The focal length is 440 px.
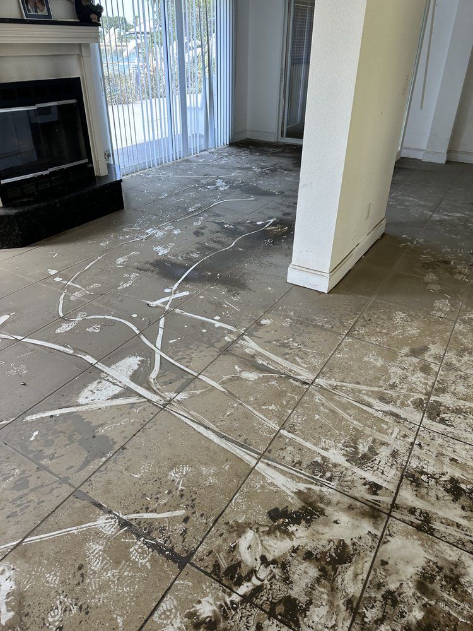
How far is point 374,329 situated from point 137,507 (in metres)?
1.54

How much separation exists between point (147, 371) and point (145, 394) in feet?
0.53

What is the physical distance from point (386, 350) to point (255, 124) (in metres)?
5.45

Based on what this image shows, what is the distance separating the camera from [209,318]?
2459 millimetres

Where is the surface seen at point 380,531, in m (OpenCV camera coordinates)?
(0.46, 0.69, 1.40)

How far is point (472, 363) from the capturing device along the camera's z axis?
2.15 m

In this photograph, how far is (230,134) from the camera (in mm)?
6434

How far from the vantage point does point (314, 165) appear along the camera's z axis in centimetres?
243

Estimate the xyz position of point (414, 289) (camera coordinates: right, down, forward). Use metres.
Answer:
(1.14, -0.17, 2.81)

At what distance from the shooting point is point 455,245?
3.43m

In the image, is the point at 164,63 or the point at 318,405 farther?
the point at 164,63

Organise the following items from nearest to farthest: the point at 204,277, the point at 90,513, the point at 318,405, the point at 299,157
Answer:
the point at 90,513 < the point at 318,405 < the point at 204,277 < the point at 299,157

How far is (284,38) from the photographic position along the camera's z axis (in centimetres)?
600

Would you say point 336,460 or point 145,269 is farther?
point 145,269

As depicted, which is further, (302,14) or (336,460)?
(302,14)

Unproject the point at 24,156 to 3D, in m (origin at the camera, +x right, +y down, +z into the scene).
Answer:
(-1.62, -1.21, 3.36)

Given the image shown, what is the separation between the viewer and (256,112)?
21.7 feet

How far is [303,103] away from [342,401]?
5.79 m

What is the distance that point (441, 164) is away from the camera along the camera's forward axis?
5699 millimetres

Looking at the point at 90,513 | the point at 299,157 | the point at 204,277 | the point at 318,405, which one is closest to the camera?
the point at 90,513

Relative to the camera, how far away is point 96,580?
49.4 inches

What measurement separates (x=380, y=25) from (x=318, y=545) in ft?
7.86

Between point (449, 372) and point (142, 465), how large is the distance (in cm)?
147
